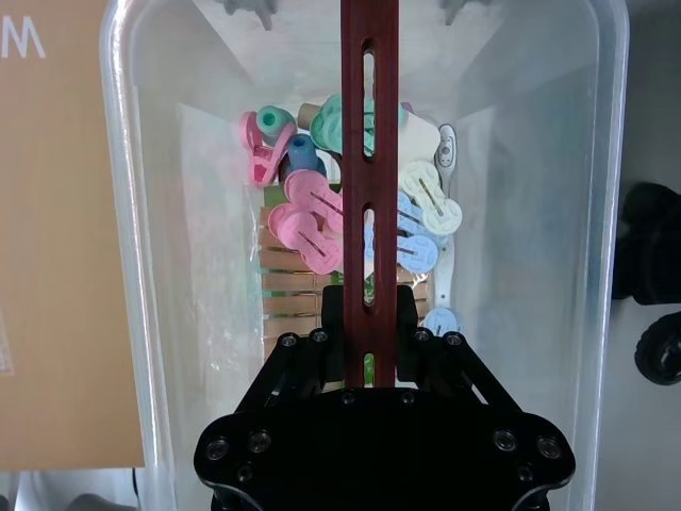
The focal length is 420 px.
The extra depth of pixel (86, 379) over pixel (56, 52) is 8.2 cm.
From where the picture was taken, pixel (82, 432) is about 51.0 cm away.
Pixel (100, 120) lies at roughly 42.9 cm from the camera.
